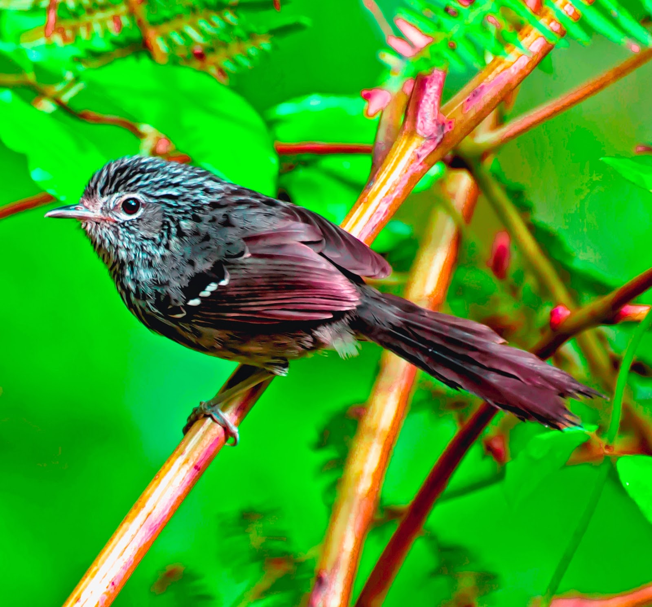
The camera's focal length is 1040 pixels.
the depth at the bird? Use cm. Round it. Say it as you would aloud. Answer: twenty-one centimetres
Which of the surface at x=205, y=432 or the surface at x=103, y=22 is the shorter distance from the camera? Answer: the surface at x=205, y=432
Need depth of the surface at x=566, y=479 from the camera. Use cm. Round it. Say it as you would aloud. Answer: twenty-four centimetres
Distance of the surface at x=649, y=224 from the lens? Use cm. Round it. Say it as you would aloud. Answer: twenty-four centimetres
